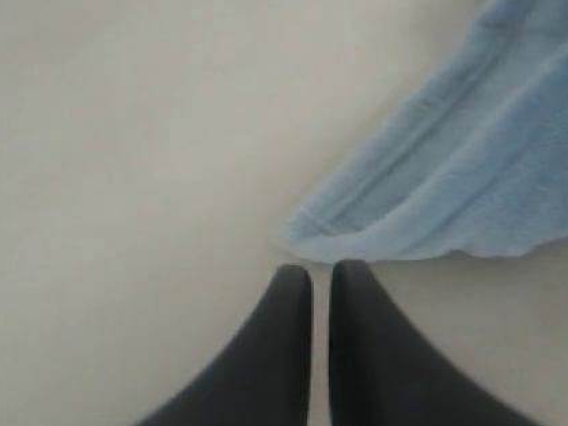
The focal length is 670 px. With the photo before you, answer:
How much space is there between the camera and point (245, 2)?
18.06 inches

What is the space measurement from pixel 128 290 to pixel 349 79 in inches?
7.05

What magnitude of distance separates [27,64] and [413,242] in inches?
11.39

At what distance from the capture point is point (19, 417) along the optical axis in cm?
31.9

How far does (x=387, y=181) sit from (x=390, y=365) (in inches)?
11.23

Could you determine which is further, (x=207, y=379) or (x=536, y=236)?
(x=536, y=236)

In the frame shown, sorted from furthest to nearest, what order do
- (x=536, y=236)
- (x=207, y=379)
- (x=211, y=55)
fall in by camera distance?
(x=211, y=55), (x=536, y=236), (x=207, y=379)

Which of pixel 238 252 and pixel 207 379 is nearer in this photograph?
pixel 207 379

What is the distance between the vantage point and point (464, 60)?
38.5 cm

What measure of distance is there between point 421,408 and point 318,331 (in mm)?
47

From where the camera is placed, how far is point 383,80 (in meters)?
0.402

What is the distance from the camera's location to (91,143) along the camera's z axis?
40.5cm

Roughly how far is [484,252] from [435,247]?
2.3cm

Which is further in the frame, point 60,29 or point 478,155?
point 60,29

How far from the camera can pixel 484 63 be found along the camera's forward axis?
38.1 cm

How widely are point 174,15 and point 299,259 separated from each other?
21.6 cm

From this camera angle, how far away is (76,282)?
35.3cm

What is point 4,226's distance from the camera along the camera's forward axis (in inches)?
14.93

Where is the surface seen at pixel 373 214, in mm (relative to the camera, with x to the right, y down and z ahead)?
(47, 1, 351)

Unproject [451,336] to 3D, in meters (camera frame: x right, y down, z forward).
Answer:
(0.077, 0.057, 0.310)

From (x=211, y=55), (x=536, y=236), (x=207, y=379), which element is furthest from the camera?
(x=211, y=55)

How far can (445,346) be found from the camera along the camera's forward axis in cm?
30.8

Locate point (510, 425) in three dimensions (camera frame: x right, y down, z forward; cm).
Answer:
(2.3, 2.1, 6.8)
